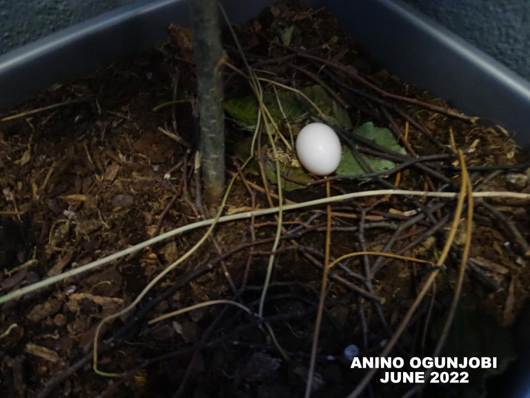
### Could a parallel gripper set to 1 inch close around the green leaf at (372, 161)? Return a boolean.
false

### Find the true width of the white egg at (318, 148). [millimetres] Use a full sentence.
For the white egg at (318, 148), the width is 30 millimetres.

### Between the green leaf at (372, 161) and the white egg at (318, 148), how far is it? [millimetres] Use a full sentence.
In the real scene, the white egg at (318, 148) and the green leaf at (372, 161) are separated by 48 millimetres, point to point.

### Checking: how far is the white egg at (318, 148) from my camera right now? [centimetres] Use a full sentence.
The white egg at (318, 148) appears at a camera distance of 38.1 centimetres.

